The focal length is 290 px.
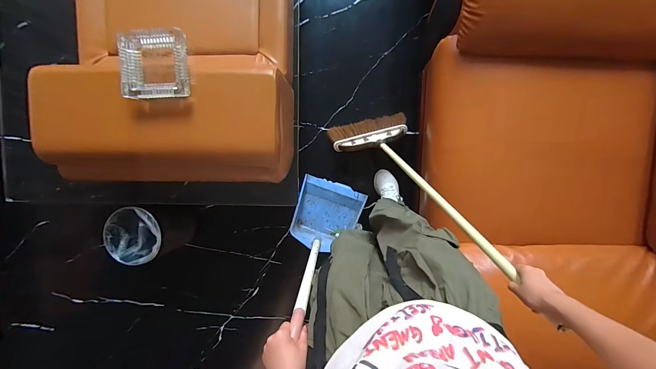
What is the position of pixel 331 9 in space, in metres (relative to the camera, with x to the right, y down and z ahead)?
(0.013, -0.737, 1.222)

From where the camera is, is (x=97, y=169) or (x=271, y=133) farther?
(x=97, y=169)

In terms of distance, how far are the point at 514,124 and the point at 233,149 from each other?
91.8cm

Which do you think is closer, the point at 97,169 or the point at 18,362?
the point at 97,169

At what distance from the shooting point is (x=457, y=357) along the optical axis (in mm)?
329

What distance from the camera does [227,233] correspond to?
1.336 meters

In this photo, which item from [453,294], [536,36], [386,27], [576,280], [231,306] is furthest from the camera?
[231,306]

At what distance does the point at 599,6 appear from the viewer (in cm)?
73.0

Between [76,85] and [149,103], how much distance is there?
25.4 centimetres

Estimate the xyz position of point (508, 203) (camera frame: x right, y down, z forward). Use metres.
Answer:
(0.571, 0.061, 0.920)

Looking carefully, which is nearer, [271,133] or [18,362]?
[271,133]

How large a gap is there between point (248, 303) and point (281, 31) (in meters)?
1.146

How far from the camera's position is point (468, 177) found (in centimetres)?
94.9

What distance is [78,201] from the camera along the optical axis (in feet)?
4.302

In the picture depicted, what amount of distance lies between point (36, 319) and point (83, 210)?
526 mm

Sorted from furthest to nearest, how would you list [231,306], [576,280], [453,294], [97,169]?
[231,306] → [97,169] → [576,280] → [453,294]

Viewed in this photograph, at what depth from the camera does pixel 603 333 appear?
1.171ft

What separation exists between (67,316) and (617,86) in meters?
2.199

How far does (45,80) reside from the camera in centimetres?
82.1

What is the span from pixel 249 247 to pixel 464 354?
1.132 meters

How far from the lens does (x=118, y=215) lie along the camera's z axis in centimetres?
106.2

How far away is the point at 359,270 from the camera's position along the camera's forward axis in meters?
0.565

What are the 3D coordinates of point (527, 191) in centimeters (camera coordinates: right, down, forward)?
(62.3, 2.1, 90.8)
